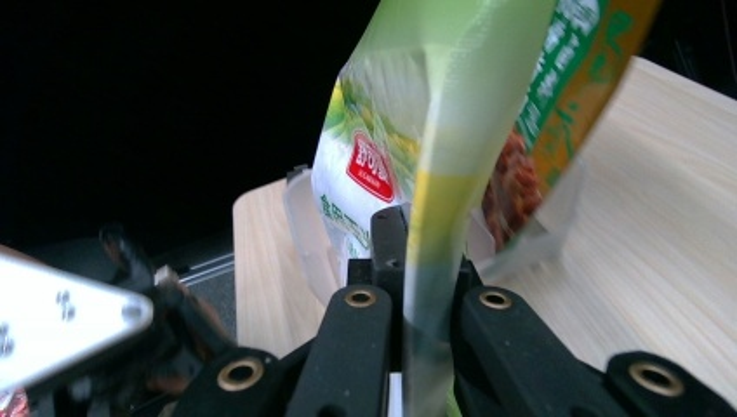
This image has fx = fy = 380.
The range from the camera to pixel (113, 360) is 17.2 cm.
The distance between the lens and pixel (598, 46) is 22.9 cm.
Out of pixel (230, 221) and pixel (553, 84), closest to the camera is pixel (553, 84).
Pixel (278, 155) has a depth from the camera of 107.2 cm.
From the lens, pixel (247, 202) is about 50.0 cm away.
